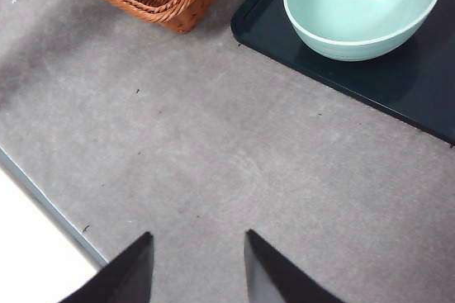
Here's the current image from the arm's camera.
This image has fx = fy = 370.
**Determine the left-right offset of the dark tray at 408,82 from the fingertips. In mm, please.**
179mm to the right

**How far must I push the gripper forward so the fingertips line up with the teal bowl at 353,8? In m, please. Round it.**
approx. 0.28m

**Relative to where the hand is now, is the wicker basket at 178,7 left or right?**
left

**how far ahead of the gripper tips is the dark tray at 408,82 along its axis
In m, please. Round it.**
approx. 0.21m

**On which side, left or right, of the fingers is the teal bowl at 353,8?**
right

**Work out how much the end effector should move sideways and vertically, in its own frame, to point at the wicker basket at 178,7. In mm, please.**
18mm to the left, then 74mm up

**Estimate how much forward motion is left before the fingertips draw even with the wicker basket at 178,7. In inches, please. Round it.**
approx. 11in

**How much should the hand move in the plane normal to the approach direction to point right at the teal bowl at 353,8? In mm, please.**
150mm to the right, then 72mm up

